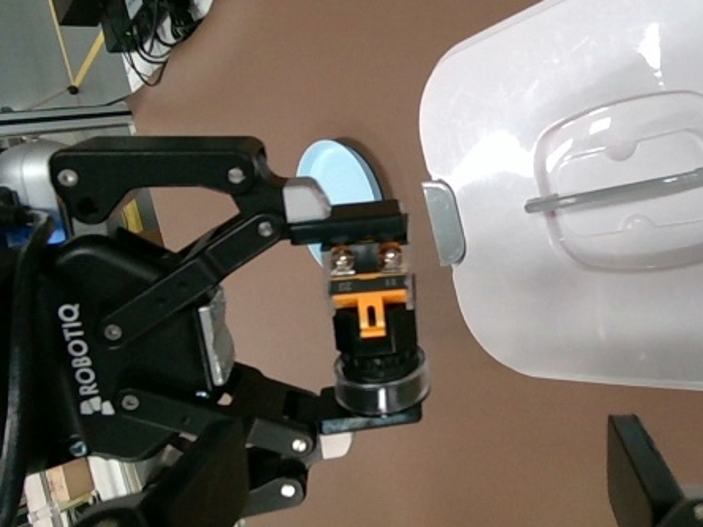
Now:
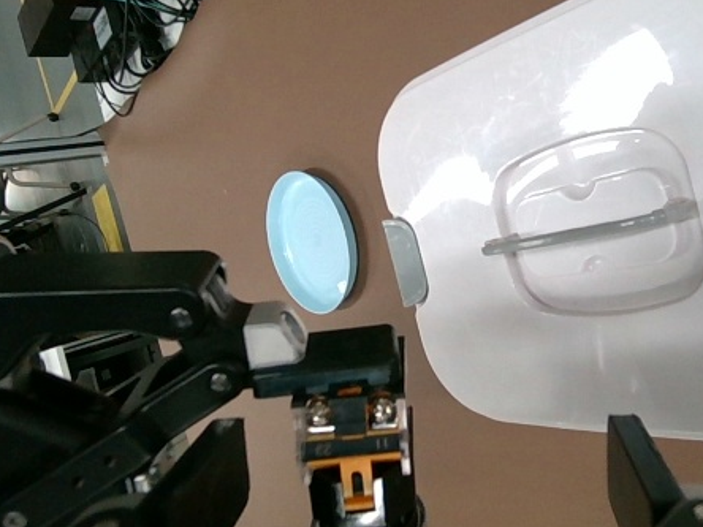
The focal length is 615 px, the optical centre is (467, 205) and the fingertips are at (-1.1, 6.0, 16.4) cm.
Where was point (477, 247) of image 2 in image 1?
[517, 206]
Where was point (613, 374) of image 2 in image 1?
[645, 329]
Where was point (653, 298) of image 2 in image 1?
[690, 255]
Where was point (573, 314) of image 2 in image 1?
[610, 271]
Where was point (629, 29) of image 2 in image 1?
out of view
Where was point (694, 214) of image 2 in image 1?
out of view
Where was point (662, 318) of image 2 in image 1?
[697, 275]
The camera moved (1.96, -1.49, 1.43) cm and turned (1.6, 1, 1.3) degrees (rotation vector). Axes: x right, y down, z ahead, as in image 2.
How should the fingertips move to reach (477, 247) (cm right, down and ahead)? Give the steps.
Match in image 1: (517, 206)
Lens distortion: small
With the camera's turn undone = (517, 206) rotated by (-1.6, -1, -1.3) degrees = (506, 222)
Disparity in x = 506 - 477 = 29 px
Pixels from centre = 506 - 467 = 39 px
Depth = (focal length * move right - pixels from centre * move ahead) / disparity = (615 * 1.96 - 39 * 1.43) / 29 = (1205.4 - 55.77) / 29 = 1149.63 / 29 = 39.6 cm
Right of the camera = (x - centre x) * depth / focal length = (477 - 467) * 39.6 / 615 = 0.6 cm
Down from the camera = (y - centre y) * depth / focal length = (247 - 205) * 39.6 / 615 = 2.7 cm
Offset = (right, down, depth) - fingertips = (0.6, 2.7, 39.6) - (-1.1, 6.0, 16.4) = (1.7, -3.3, 23.2) cm
If I closed now, would that point be between the fingertips? no
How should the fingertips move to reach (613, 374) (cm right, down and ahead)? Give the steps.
Match in image 1: (645, 329)
Lens distortion: small
With the camera's turn undone = (645, 329) rotated by (-1.6, -1, -1.3) degrees = (637, 342)
Disparity in y = 342 - 374 = -32 px
Pixels from centre = 342 - 205 = 137 px
Depth = (focal length * move down - pixels from centre * move ahead) / disparity = (615 * (-1.49) - 137 * 1.43) / (-32) = (-916.35 - 195.91) / (-32) = -1112.26 / (-32) = 34.8 cm
Right of the camera = (x - centre x) * depth / focal length = (613 - 467) * 34.8 / 615 = 8.3 cm
Down from the camera = (y - centre y) * depth / focal length = (374 - 205) * 34.8 / 615 = 9.6 cm
Offset = (right, down, depth) - fingertips = (8.3, 9.6, 34.8) - (-1.1, 6.0, 16.4) = (9.4, 3.6, 18.4) cm
If I closed now, would that point be between the fingertips? no
